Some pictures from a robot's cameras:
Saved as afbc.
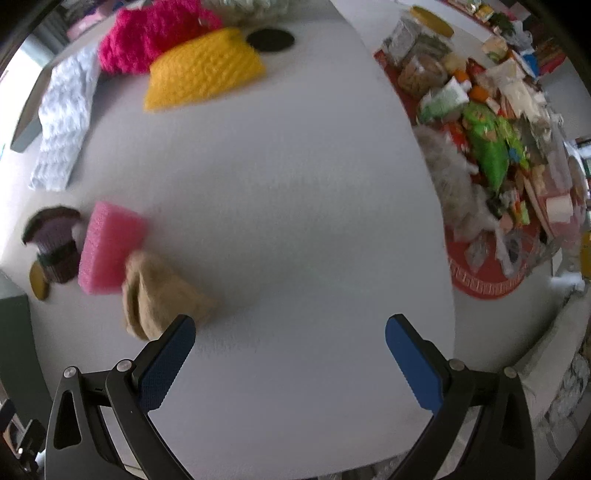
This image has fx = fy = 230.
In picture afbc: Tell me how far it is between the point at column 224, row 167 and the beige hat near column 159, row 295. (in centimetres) 10.9
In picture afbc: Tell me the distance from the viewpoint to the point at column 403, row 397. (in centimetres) 18.1
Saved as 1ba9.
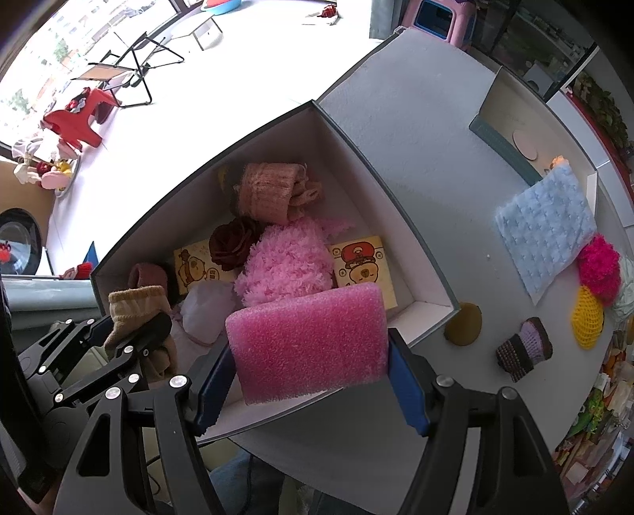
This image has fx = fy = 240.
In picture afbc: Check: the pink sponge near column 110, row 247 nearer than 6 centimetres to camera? no
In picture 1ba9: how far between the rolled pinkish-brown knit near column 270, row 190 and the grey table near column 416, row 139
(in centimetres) 20.8
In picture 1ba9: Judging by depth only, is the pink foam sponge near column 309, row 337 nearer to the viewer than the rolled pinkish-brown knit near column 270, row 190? yes
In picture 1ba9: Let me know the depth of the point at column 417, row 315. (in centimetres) 19.7
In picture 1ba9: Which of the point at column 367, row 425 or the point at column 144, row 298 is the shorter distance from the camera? point at column 144, row 298
